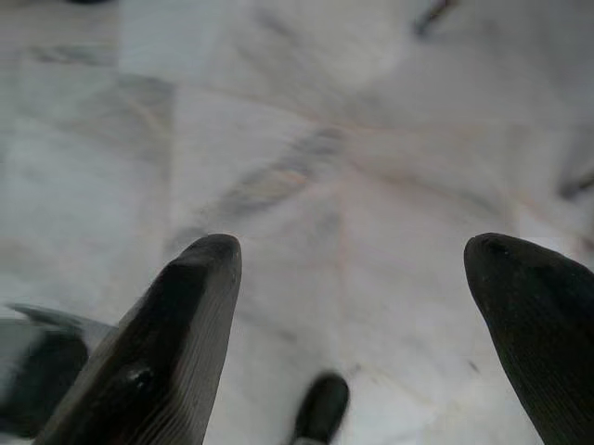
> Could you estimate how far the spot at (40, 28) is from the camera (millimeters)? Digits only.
893
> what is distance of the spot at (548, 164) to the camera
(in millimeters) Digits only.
856
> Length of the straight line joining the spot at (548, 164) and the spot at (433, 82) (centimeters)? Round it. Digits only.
33
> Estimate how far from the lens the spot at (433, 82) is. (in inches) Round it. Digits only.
34
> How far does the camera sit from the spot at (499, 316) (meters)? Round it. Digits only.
0.08
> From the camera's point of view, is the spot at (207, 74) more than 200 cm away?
No
